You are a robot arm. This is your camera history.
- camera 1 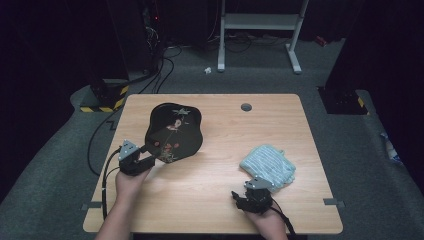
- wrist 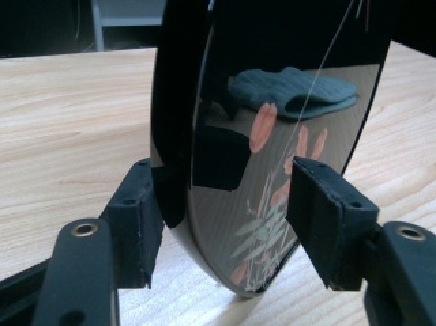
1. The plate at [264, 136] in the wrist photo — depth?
It's roughly 9 cm from the lens.
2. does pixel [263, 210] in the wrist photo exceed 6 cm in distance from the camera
yes
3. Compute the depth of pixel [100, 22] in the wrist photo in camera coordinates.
149 cm from the camera.
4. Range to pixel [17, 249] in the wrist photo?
I'd say 16 cm.
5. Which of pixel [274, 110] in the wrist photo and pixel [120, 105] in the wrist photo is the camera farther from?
Pixel [120, 105] in the wrist photo lies farther out.
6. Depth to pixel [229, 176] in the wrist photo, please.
9 cm or so.
